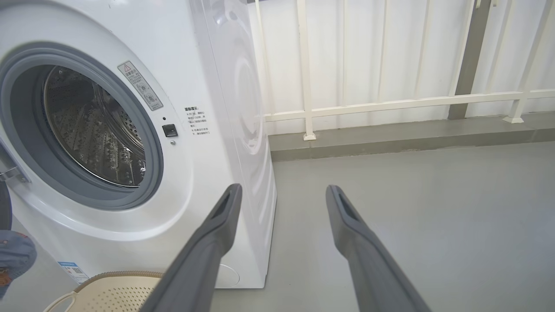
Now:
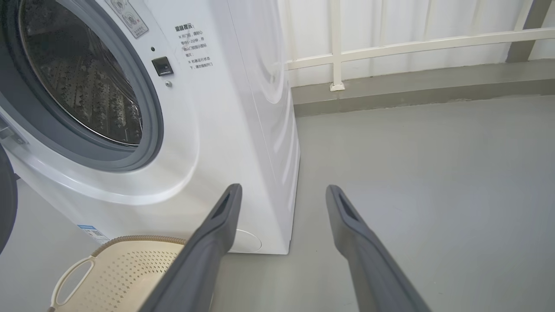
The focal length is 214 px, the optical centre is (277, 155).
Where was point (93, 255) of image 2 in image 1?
[75, 290]
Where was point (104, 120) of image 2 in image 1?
[98, 162]
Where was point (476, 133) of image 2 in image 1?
[424, 179]
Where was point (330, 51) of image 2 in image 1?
[302, 108]
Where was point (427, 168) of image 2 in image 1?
[384, 209]
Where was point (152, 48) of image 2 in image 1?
[164, 118]
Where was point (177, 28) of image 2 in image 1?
[186, 109]
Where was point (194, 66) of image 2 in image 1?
[195, 133]
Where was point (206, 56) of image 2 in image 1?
[205, 127]
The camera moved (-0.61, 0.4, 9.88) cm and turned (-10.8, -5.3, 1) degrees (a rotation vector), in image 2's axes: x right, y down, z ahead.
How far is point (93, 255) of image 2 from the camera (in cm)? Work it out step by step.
Same point in image 1: (75, 290)
Lens distortion: too large to triangulate
Estimated depth ≈ 45.2 cm
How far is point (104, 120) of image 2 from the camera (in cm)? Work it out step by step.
Same point in image 1: (98, 162)
Lens distortion: too large to triangulate
Estimated depth ≈ 51.6 cm
